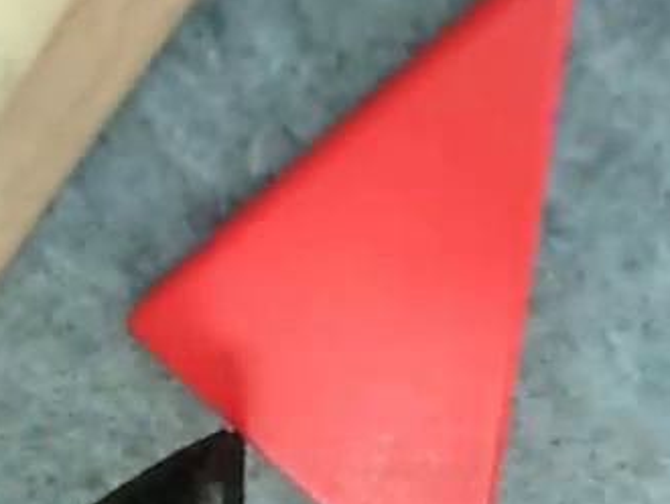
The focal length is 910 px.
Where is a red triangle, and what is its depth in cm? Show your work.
Position in the image: (346, 318)
Edge pixels: (214, 235), (529, 284)
Span in pixels = sqrt((529 - 214)^2 + (284 - 235)^2) = 319 px
Physical span ≈ 3.7 cm
Distance = focal length * physical span / span in pixels = 910 * 3.7 / 319 = 10.6 cm
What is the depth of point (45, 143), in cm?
10.3
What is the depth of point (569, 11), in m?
0.100
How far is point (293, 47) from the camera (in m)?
0.104
